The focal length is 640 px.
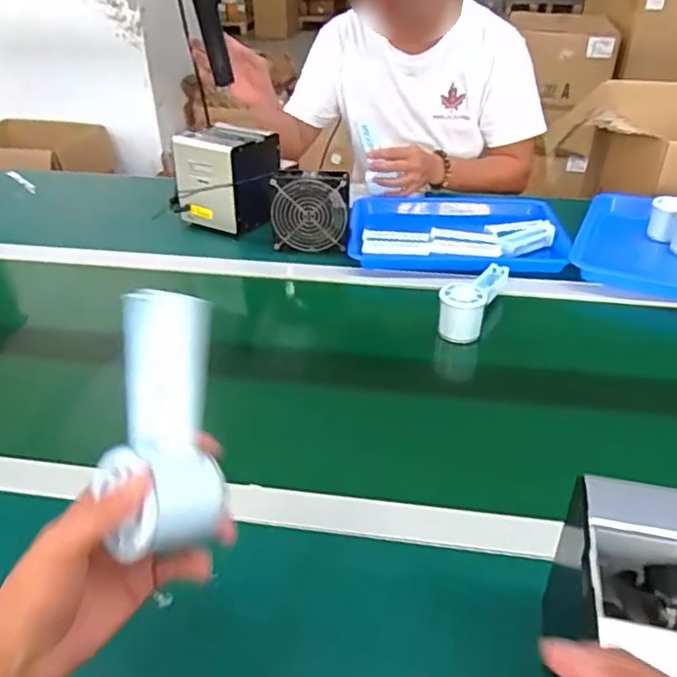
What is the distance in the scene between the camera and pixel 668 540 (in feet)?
1.23

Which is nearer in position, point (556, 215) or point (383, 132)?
point (556, 215)

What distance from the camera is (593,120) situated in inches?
53.84

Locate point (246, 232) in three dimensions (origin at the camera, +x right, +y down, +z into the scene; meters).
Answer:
(-0.153, -0.176, 1.063)

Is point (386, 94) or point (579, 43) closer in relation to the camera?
point (386, 94)

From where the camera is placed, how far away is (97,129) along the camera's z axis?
2684 mm

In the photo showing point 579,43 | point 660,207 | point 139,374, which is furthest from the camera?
point 579,43

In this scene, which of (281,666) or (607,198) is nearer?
(281,666)

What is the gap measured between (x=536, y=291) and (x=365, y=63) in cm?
65.1

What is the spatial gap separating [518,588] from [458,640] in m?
0.07

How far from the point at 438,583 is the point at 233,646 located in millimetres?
177

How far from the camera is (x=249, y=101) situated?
1.10 m

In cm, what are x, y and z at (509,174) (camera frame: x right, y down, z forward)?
(34.1, -32.7, 128.1)

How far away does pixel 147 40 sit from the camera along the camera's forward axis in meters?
2.61

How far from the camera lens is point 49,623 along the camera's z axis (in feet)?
1.15

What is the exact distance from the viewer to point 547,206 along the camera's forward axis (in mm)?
1088

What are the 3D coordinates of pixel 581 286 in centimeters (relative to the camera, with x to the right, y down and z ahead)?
(34.3, -7.4, 90.7)

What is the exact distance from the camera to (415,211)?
1.17 m

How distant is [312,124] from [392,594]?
3.447ft

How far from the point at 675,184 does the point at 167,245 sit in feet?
2.97

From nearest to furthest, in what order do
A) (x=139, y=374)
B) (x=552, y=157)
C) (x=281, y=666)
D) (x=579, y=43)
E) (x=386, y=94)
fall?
(x=139, y=374) → (x=281, y=666) → (x=386, y=94) → (x=552, y=157) → (x=579, y=43)

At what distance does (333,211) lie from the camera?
3.228 feet

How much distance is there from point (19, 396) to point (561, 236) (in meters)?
0.81
